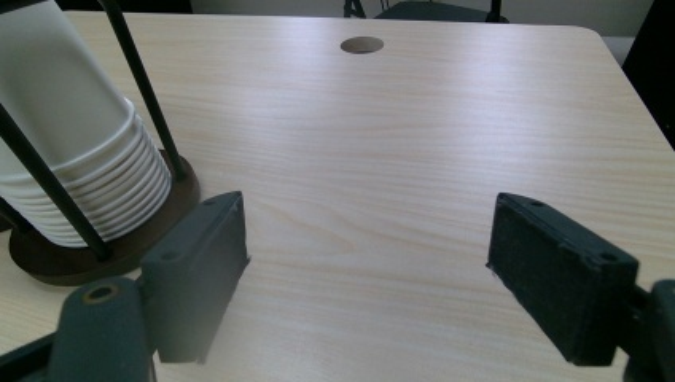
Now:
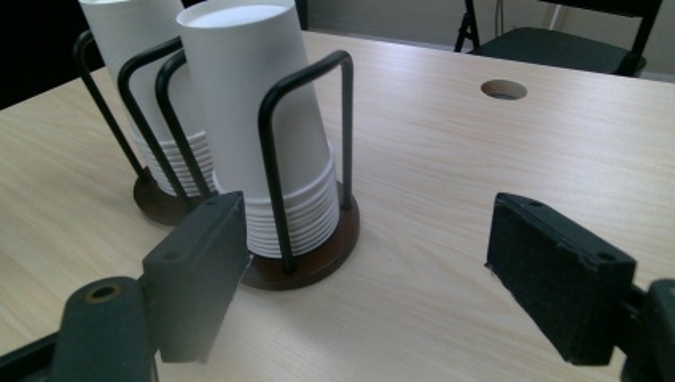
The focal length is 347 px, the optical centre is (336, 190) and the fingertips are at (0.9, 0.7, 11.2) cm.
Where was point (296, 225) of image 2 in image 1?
[92, 202]
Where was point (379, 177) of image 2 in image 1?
[224, 143]
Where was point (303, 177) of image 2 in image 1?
[78, 140]
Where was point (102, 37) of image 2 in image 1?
out of view
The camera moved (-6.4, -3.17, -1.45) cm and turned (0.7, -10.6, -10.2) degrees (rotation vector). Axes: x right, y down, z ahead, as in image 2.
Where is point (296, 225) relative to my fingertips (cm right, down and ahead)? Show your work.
In image 1: (92, 202)
Lens distortion: small
With the camera's turn undone = (92, 202) rotated by (-0.7, 10.6, 10.2) degrees = (179, 171)
Shift in x = 179 - 296 = -117 px
Pixels from centre = 179 - 336 = -157 px
Depth = (focal length * move right - pixels from centre * move ahead) / shift = (347 * (-6.4) - (-157) * (-1.45)) / (-117) = (-2220.8 - 227.65) / (-117) = -2448.45 / (-117) = 20.9 cm
Right of the camera = (x - centre x) * depth / focal length = (296 - 336) * 20.9 / 347 = -2.4 cm
Down from the camera = (y - centre y) * depth / focal length = (225 - 190) * 20.9 / 347 = 2.1 cm
Offset = (right, down, depth) - fingertips = (-2.4, 2.1, 20.9) - (0.9, 0.7, 11.2) = (-3.3, 1.4, 9.7) cm
Is that point where the fingertips would close? no
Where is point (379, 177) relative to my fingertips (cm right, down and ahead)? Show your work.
In image 1: (224, 143)
Lens distortion: small
With the camera's turn undone = (224, 143) rotated by (-0.7, 10.6, 10.2) degrees = (301, 136)
Shift in x = 301 - 379 = -78 px
Pixels from centre = 301 - 336 = -35 px
Depth = (focal length * move right - pixels from centre * move ahead) / shift = (347 * (-6.4) - (-35) * (-1.45)) / (-78) = (-2220.8 - 50.75) / (-78) = -2271.55 / (-78) = 29.1 cm
Right of the camera = (x - centre x) * depth / focal length = (379 - 336) * 29.1 / 347 = 3.6 cm
Down from the camera = (y - centre y) * depth / focal length = (177 - 190) * 29.1 / 347 = -1.1 cm
Offset = (right, down, depth) - fingertips = (3.6, -1.1, 29.1) - (0.9, 0.7, 11.2) = (2.7, -1.8, 17.9) cm
Is that point where the fingertips would close? no
